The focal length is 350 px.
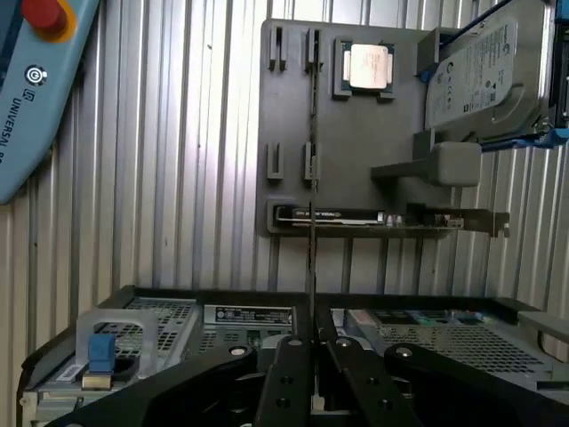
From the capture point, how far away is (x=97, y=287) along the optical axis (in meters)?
0.353

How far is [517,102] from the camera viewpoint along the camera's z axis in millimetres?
241

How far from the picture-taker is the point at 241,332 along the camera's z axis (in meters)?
0.342

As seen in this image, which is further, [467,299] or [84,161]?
[467,299]

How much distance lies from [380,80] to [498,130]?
128 mm

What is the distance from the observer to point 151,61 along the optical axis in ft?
1.122

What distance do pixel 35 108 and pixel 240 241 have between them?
0.715 ft

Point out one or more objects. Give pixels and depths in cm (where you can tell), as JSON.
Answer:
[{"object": "ram", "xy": [312, 266]}, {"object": "grey moulded tray", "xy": [356, 142], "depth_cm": 35.9}, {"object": "square silver processor chip", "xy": [368, 68], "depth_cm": 34.1}]

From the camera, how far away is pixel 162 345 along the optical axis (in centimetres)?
25.6

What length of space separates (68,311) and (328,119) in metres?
0.329

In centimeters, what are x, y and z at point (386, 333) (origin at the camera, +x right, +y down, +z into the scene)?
(9.0, 10.2, 30.7)

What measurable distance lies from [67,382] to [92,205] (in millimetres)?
190

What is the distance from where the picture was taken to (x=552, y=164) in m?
0.394

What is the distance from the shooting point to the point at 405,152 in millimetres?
365

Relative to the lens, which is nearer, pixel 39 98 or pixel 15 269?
pixel 39 98

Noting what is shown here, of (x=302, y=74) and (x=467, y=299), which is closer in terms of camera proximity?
(x=302, y=74)

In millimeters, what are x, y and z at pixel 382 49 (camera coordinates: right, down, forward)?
(97, -165, 342)

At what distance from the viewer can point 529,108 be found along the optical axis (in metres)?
0.231
